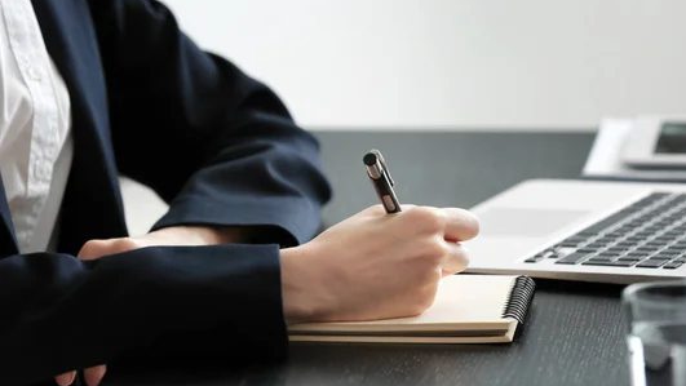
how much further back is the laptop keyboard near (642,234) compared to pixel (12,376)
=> 0.24 m
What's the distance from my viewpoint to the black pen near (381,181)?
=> 1.23 m
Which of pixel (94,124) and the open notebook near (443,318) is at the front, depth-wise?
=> the open notebook near (443,318)
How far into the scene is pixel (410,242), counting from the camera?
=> 1.23 m
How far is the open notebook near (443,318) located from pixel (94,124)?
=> 0.52 m
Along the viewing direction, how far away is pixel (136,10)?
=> 1.77 m
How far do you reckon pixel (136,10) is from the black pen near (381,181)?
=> 0.60 m
